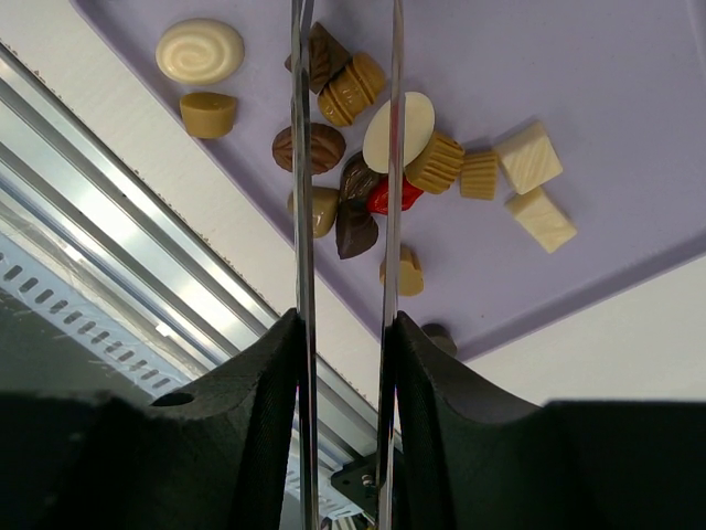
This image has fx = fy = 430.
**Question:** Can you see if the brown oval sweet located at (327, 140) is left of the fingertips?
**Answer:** Yes

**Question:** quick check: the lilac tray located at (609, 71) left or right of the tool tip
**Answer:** Right

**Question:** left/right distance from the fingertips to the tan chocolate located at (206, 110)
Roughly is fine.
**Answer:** 63 mm left

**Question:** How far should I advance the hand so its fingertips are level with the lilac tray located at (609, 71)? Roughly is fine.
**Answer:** 113 mm

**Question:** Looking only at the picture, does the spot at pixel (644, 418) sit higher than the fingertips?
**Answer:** No

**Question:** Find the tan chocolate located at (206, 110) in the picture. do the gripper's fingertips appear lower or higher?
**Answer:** Lower

